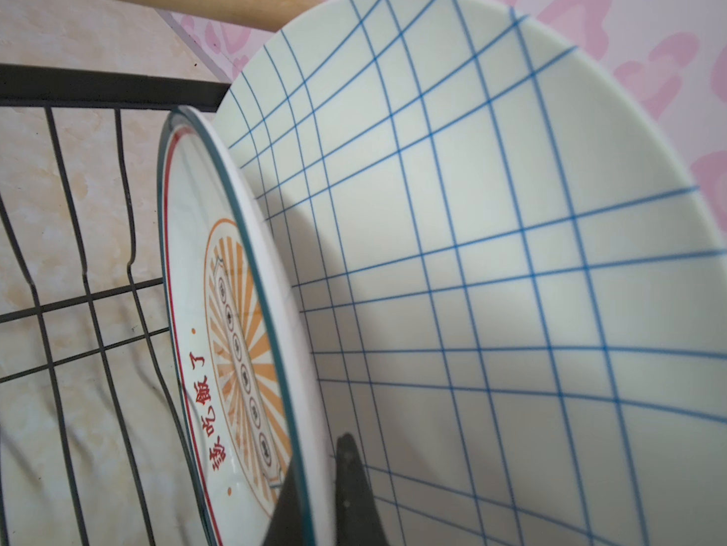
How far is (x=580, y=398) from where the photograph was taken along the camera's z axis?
9.3 centimetres

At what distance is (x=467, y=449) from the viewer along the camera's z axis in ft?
0.382

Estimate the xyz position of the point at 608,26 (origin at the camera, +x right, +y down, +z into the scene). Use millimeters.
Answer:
(171, -164, 259)

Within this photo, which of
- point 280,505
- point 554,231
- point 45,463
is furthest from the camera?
point 45,463

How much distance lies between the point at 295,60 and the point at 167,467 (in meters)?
0.229

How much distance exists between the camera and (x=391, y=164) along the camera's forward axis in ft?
0.390

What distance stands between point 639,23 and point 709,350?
10.76 inches

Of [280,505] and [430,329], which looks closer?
[280,505]

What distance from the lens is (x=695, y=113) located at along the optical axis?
25.7 centimetres

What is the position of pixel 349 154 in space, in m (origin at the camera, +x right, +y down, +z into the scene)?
(-0.006, -0.043, 0.129)

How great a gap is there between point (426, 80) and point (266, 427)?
131 mm

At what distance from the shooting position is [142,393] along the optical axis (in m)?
0.210

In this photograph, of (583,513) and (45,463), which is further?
(45,463)

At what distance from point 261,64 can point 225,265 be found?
87 mm

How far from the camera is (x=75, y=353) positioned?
0.201 meters

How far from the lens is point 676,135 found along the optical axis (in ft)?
0.871

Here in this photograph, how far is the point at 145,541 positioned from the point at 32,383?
0.112 m

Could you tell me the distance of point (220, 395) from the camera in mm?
174

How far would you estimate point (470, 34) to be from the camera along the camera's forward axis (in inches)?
3.76

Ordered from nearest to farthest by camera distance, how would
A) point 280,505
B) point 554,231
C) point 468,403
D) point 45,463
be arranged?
point 280,505, point 554,231, point 468,403, point 45,463

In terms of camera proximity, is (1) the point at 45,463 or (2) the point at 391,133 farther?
(1) the point at 45,463

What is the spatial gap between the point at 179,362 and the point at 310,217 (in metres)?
0.132

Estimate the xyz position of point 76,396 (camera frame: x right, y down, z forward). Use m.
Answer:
(-0.182, 0.073, 0.191)
